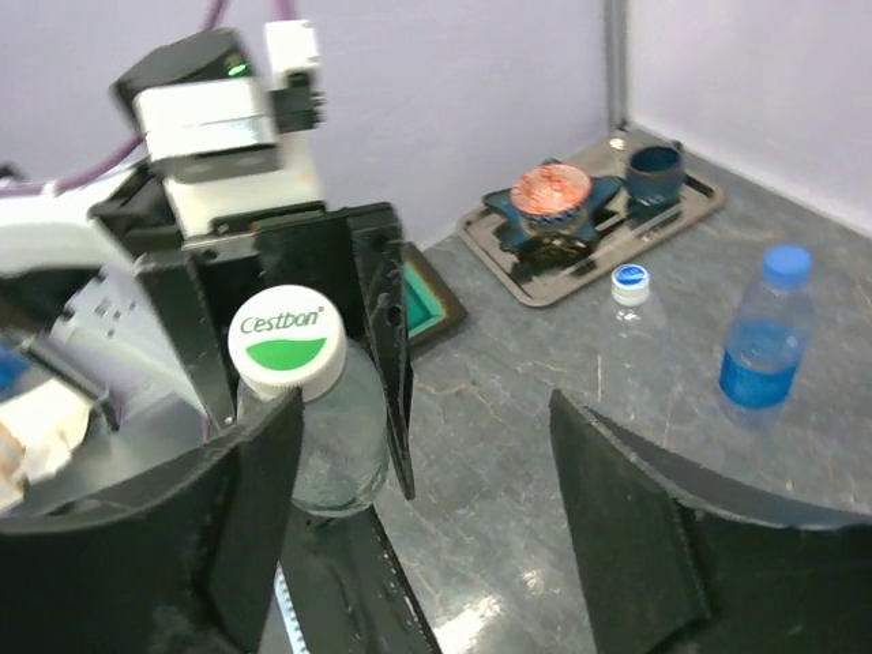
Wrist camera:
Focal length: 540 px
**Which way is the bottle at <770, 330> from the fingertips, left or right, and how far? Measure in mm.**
291 right

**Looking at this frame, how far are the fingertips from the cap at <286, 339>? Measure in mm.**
43

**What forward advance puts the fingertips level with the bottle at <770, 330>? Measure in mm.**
208

